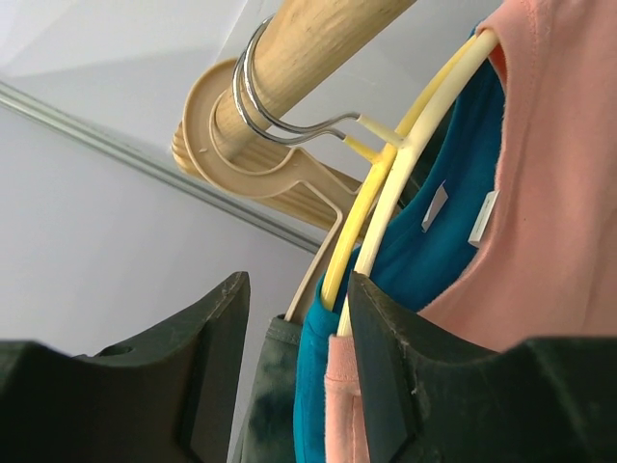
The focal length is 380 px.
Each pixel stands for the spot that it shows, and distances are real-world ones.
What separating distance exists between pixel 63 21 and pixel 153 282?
1.512 ft

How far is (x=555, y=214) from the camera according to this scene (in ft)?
0.626

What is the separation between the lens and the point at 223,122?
7.73 inches

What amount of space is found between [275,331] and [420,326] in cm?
15.4

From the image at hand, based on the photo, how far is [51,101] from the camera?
0.699m

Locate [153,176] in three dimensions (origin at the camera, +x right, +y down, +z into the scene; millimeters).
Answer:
(-315, -126, 796)

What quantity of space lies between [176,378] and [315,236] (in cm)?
84.4

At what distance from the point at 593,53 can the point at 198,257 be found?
0.744m

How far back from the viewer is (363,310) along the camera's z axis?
117 mm

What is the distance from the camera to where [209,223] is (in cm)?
83.9

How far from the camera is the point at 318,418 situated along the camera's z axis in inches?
7.87

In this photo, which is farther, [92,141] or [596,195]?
[92,141]

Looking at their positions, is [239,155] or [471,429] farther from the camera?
[239,155]

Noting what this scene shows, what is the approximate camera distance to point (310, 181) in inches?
9.12

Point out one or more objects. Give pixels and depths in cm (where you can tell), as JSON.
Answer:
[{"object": "wooden rail", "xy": [308, 48], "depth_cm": 11.8}, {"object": "cream hanger", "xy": [371, 241]}]

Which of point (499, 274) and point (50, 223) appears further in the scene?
point (50, 223)

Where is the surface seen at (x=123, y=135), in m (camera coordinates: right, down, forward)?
(-0.351, -0.196, 0.735)

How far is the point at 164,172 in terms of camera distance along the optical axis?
2.614 feet
